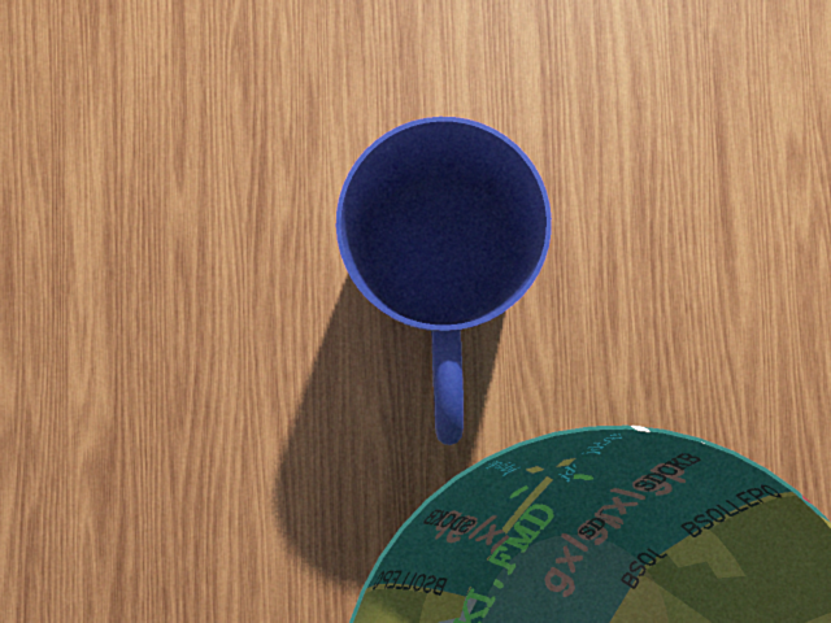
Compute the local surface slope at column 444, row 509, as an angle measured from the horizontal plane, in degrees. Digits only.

60

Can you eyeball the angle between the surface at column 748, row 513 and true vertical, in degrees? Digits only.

33

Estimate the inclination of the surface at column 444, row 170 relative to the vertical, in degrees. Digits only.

7

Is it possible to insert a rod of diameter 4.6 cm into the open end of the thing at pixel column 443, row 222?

Yep

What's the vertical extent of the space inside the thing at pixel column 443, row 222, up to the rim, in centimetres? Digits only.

6.5

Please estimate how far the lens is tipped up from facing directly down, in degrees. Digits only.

3

